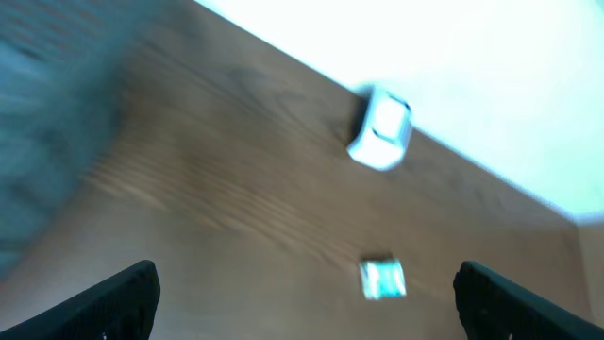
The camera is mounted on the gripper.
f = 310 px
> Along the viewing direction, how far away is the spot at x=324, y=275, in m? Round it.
~0.48m
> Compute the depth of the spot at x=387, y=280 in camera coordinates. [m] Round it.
~0.49m
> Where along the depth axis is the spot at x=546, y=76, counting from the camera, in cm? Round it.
~50cm
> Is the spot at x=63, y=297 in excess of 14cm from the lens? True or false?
True
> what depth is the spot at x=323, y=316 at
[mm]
~462mm
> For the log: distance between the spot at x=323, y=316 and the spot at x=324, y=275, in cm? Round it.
~6cm
